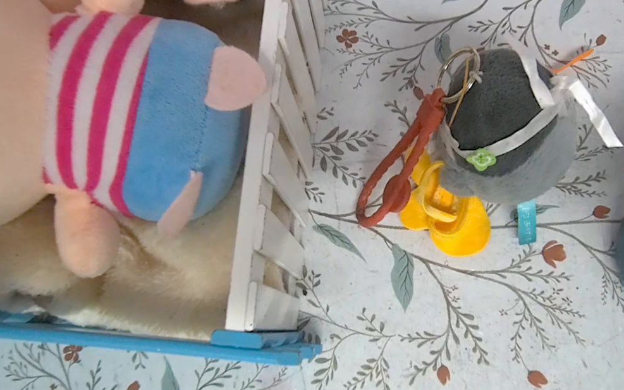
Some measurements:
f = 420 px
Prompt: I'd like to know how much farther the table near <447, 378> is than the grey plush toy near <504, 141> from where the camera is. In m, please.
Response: Approximately 0.038 m.

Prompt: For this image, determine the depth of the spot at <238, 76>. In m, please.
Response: Approximately 0.192 m.

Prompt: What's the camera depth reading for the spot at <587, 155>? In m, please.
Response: Approximately 0.259 m.

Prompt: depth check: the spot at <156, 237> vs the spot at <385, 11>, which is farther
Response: The spot at <385, 11>.

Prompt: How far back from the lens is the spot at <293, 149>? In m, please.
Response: Approximately 0.241 m.

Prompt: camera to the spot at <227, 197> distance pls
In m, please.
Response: Approximately 0.217 m.

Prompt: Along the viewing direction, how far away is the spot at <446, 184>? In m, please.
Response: Approximately 0.243 m.

